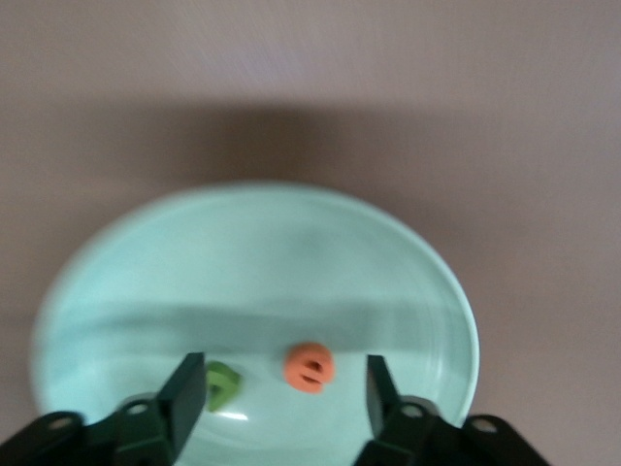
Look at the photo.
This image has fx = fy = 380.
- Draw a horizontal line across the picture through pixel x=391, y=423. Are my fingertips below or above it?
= above
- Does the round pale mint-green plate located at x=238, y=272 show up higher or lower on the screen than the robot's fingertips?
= higher
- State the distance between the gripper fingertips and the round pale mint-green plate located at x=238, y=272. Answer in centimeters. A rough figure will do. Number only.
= 5
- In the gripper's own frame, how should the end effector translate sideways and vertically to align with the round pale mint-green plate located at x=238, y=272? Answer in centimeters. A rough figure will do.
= 2 to the left, 4 up
